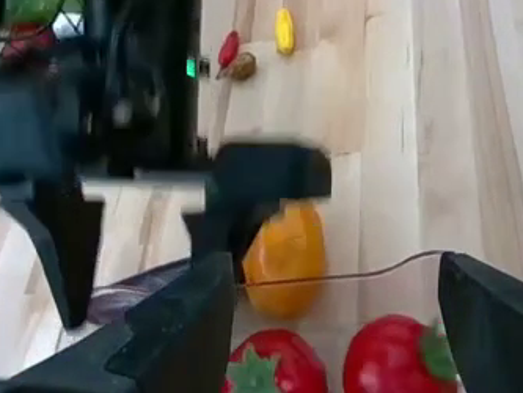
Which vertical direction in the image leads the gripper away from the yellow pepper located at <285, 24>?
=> down
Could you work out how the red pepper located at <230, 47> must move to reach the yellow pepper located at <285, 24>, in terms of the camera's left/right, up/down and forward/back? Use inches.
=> right: 2.2 in, up: 0.9 in, back: 0.2 in
